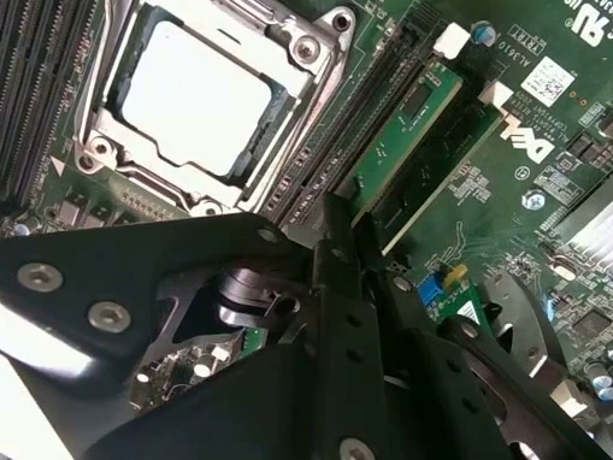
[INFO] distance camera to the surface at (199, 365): 22.2 cm
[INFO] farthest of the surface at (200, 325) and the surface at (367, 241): the surface at (367, 241)
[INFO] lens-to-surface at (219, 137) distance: 16.9 cm
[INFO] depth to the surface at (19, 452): 7.2 cm
